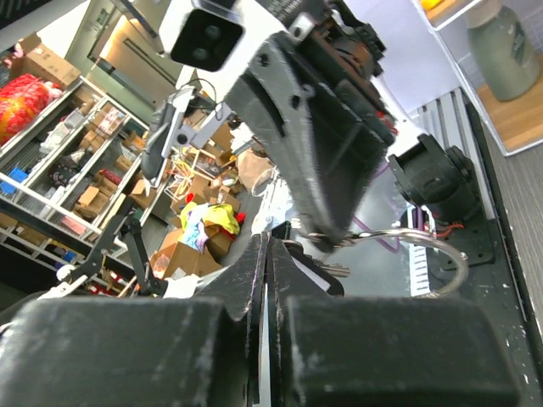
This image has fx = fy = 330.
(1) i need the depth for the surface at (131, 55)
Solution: 454.0 cm
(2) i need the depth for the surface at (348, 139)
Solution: 19.8 cm
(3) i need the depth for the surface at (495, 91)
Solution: 54.6 cm
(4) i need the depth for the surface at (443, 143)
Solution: 61.0 cm
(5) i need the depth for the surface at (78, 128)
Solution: 338.1 cm
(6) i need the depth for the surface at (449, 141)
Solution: 60.6 cm
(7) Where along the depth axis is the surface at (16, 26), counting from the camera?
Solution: 321.9 cm
